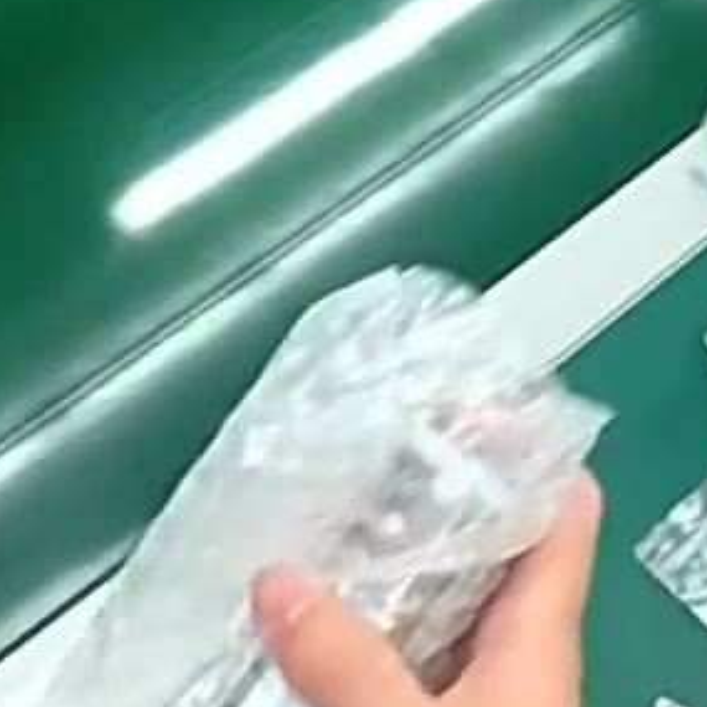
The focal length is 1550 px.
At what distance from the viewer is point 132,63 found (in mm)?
1290

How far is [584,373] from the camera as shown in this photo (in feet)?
1.935

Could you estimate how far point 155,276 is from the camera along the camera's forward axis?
3.596 ft

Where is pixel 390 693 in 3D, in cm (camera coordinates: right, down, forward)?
(0.7, 6.5, 30.2)

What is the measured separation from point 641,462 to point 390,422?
1.019ft

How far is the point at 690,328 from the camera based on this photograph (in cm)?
60.0

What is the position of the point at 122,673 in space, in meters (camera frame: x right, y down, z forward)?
(-0.045, 0.062, 0.306)

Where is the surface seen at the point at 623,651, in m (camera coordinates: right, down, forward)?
(0.096, 0.106, 0.559)

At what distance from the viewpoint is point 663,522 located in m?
0.586

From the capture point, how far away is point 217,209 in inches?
44.28

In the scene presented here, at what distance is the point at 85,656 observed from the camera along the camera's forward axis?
304 millimetres

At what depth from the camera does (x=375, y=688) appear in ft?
0.990

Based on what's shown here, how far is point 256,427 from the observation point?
296 millimetres
